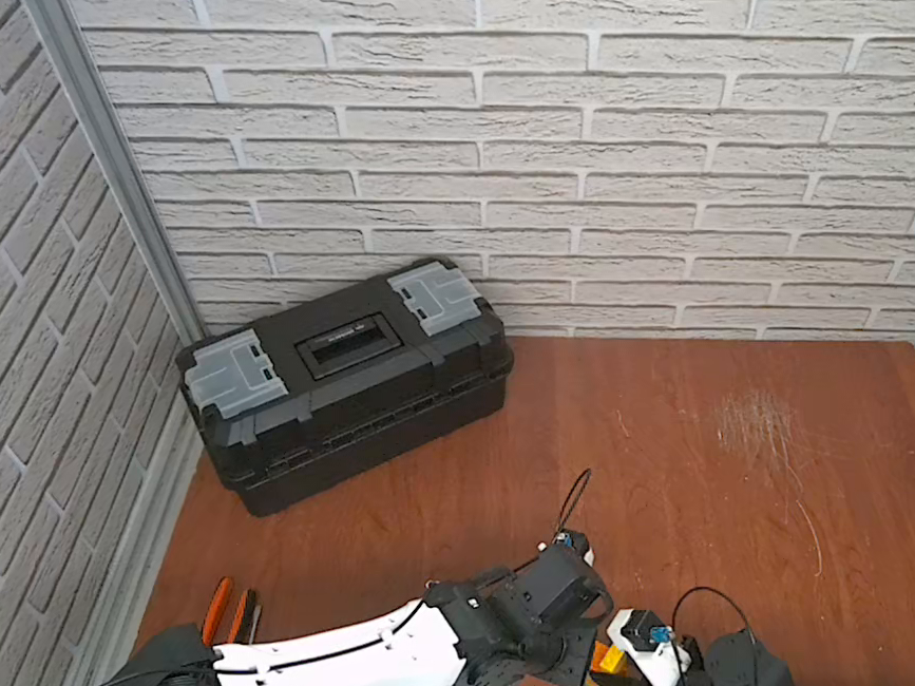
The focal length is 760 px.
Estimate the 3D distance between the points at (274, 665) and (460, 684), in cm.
15.3
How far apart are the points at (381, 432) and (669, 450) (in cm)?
41.6
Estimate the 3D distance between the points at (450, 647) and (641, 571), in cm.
46.6
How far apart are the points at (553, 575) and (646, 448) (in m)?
0.484
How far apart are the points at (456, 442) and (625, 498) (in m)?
0.258
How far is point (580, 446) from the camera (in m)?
1.112
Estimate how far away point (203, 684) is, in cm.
46.9
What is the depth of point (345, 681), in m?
0.513
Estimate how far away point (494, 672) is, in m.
0.592
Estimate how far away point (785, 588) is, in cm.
97.3
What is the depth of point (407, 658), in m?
0.544
